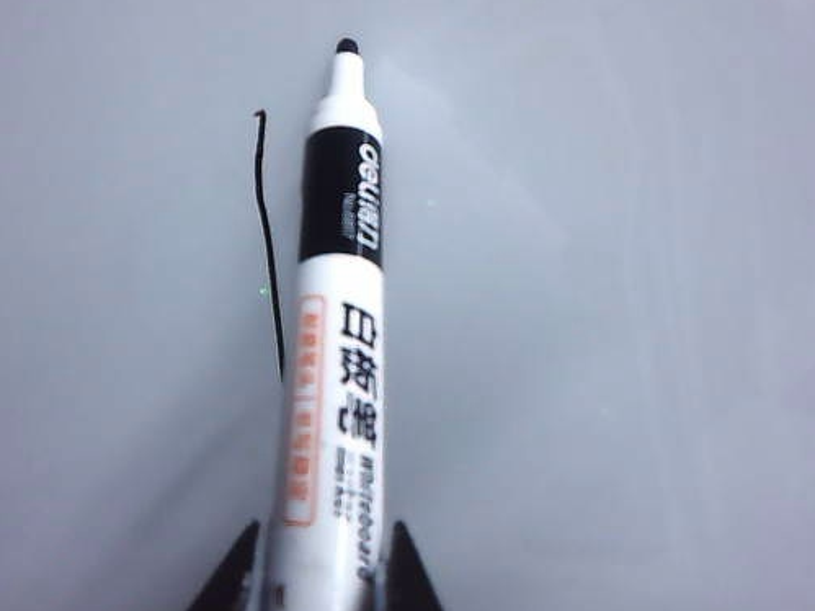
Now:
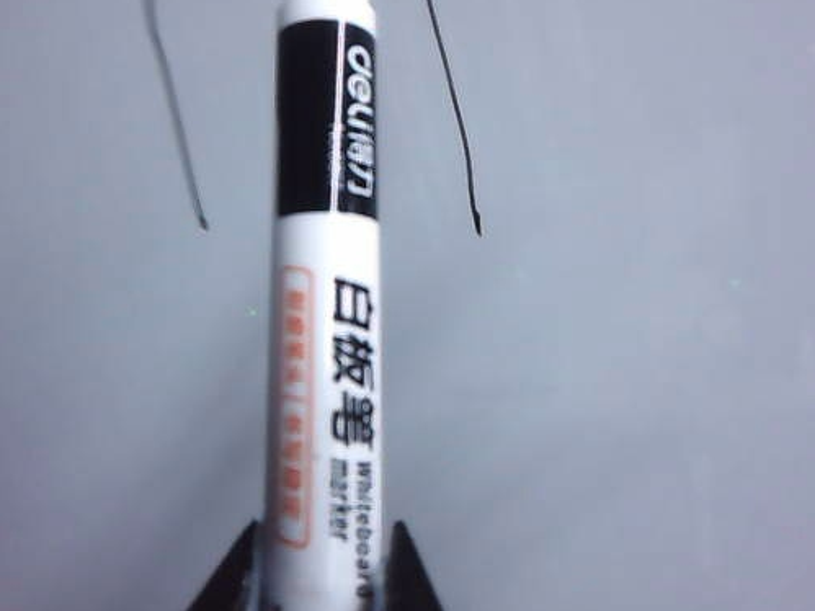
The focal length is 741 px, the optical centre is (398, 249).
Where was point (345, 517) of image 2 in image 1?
moved
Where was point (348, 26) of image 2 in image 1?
moved
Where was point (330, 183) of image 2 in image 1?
moved
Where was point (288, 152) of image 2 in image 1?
moved
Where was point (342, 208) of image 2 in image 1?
moved
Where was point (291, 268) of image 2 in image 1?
moved
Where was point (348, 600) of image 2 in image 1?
moved
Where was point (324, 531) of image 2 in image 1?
moved
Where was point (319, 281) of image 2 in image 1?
moved
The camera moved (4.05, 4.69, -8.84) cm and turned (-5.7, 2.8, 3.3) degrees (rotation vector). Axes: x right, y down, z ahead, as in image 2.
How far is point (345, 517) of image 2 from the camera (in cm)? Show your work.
Match in image 1: it moved, so can't triangulate
Depth ≈ 8.7 cm
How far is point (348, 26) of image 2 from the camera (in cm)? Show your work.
Match in image 1: it moved, so can't triangulate
Depth ≈ 10.2 cm
